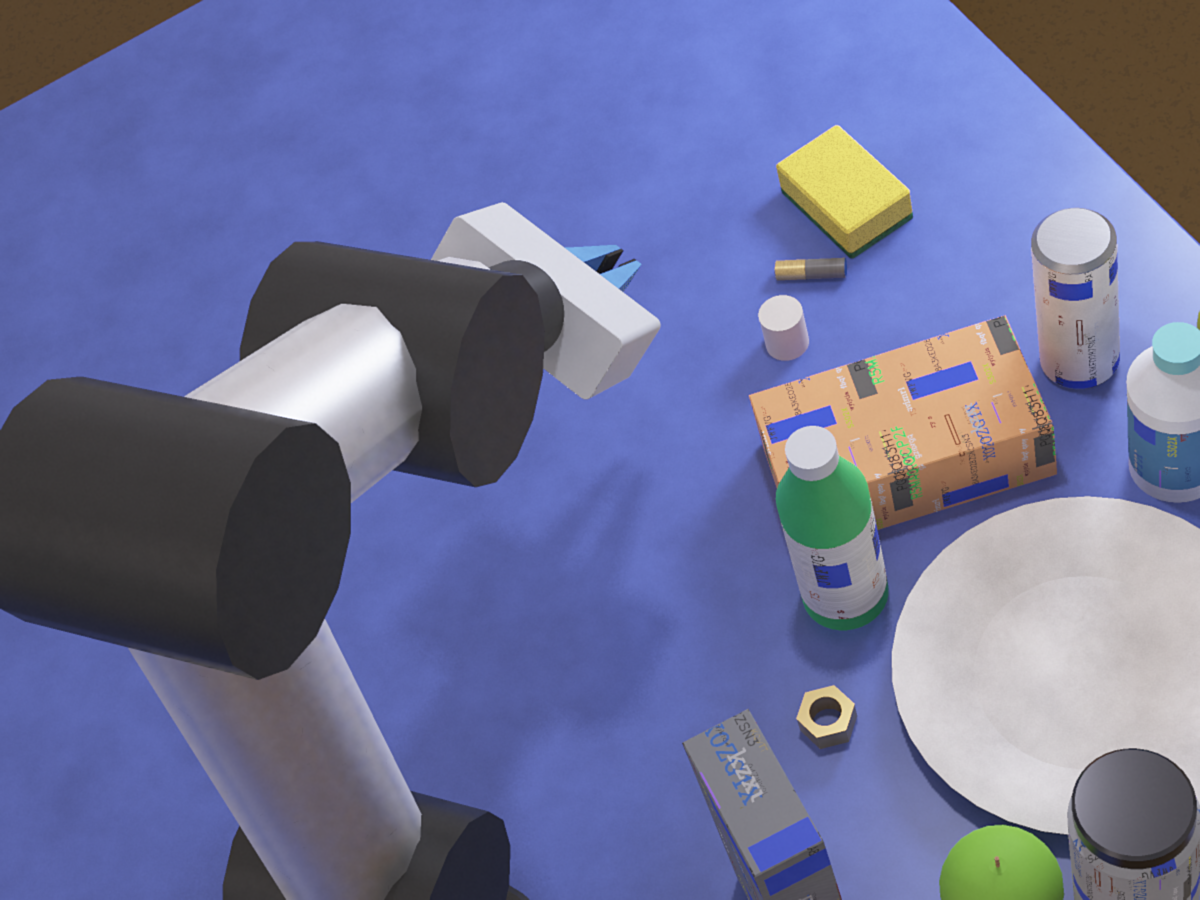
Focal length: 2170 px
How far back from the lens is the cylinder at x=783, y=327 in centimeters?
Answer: 149 centimetres
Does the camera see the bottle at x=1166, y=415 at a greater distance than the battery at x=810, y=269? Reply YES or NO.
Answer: NO
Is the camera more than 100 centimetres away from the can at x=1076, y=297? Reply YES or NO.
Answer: YES
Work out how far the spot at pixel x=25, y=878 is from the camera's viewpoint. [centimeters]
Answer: 142 centimetres
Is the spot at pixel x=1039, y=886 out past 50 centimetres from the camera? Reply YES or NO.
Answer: YES
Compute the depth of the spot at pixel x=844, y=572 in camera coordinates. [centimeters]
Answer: 133 centimetres
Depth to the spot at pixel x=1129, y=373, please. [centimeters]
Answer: 134 centimetres
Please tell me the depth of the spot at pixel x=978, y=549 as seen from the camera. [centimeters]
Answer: 139 centimetres
